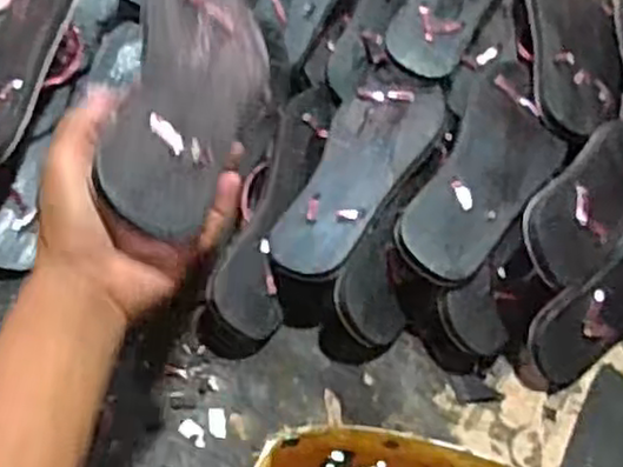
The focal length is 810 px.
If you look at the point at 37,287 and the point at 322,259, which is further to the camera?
the point at 322,259

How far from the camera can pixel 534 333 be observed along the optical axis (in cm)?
66.2

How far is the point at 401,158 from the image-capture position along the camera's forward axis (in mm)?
704

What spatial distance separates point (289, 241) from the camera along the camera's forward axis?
2.182ft

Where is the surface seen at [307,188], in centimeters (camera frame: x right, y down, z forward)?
(-0.3, -3.8, 70.0)

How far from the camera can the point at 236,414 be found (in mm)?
656

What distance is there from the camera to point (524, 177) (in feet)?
2.295

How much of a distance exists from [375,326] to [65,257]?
0.313 metres

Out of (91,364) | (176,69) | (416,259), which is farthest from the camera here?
(416,259)

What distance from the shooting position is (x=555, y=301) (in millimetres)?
656

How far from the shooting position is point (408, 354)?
67.4 cm

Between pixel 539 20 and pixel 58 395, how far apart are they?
0.593 meters

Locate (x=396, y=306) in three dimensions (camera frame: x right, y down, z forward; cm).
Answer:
(6.9, 6.0, 67.8)

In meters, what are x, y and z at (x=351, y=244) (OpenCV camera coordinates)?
(0.032, 0.009, 0.658)

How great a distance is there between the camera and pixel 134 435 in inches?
24.78

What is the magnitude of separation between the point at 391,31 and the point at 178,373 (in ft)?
1.197

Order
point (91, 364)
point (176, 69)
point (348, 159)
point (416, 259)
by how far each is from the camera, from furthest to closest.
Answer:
point (348, 159)
point (416, 259)
point (176, 69)
point (91, 364)

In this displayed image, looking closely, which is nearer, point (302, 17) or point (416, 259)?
point (416, 259)

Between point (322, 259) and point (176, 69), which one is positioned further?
point (322, 259)

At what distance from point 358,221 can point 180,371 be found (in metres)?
0.191

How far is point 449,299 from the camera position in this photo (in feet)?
2.166

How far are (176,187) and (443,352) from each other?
1.065ft

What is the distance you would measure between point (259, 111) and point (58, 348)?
36.9 cm
